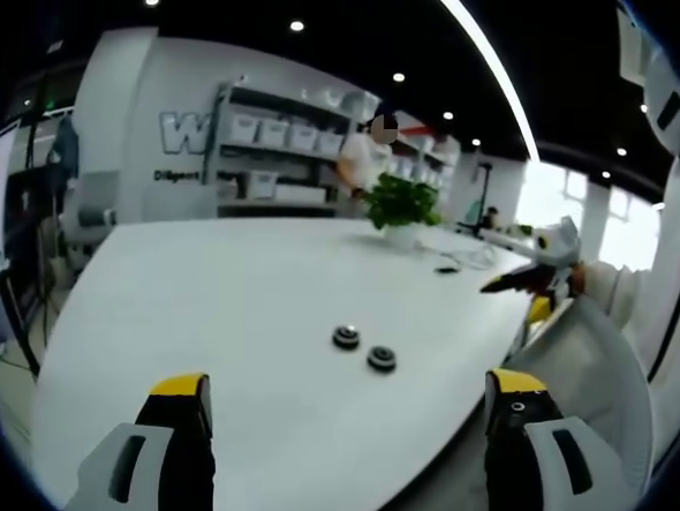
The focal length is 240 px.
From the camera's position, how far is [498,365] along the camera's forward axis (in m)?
0.336

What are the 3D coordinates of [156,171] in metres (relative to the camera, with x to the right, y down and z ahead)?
(-1.895, -0.880, 1.894)

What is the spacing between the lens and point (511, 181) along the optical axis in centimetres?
417.2

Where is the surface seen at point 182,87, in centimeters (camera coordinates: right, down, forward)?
(-165.4, -177.8, 171.4)

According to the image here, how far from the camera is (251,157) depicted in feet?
8.297

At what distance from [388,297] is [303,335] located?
0.825 ft

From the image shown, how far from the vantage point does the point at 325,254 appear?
798 mm

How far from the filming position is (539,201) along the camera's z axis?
370.7cm

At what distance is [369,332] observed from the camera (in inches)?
16.06

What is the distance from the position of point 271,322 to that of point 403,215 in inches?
28.53

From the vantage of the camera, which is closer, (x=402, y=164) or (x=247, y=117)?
(x=247, y=117)

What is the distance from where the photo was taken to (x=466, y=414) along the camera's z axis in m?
0.237

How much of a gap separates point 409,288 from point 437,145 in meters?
4.331

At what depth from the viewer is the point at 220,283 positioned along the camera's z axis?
483 millimetres

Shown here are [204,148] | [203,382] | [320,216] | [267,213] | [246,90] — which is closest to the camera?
[203,382]

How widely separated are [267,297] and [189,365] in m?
0.232

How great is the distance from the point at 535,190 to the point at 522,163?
0.680 meters

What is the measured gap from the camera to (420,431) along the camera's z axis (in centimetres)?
21.5

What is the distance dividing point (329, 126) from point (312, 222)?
215.6cm

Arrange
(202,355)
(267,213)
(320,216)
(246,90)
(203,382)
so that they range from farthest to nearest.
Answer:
(320,216)
(267,213)
(246,90)
(202,355)
(203,382)

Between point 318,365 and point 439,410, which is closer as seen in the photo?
point 439,410

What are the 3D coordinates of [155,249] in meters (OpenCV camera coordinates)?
(-0.558, -0.022, 0.586)
